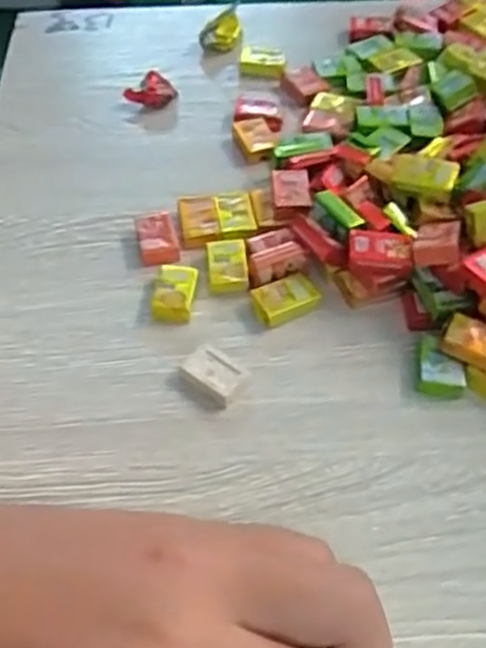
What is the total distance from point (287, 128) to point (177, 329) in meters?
0.142

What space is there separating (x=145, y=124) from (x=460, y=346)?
217mm

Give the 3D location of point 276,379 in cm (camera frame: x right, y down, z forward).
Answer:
(1.3, 2.3, 29.4)

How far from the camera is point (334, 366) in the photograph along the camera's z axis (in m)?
0.298

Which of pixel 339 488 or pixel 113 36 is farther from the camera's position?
pixel 113 36

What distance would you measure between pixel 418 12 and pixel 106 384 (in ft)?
0.983

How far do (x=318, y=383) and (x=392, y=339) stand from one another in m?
0.039

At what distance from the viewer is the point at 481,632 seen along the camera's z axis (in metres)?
0.229

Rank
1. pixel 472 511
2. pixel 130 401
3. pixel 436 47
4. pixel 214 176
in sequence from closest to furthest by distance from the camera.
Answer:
pixel 472 511, pixel 130 401, pixel 214 176, pixel 436 47

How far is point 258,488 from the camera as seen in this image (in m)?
0.262

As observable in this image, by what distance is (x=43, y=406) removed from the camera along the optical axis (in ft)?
0.935

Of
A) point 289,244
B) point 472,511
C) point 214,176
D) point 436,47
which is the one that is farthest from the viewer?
point 436,47

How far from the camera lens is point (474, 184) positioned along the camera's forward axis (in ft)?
1.038

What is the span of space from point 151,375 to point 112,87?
0.665 feet

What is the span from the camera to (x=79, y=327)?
1.022ft

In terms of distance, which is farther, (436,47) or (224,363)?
(436,47)

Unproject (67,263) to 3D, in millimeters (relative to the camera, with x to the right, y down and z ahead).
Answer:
(-81, -28, 340)

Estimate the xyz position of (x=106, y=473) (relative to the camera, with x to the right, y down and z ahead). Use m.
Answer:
(-0.050, 0.056, 0.266)

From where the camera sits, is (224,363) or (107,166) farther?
(107,166)

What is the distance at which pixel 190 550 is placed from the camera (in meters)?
0.190

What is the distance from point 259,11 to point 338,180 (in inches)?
6.88

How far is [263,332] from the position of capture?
308 mm

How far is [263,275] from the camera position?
317mm
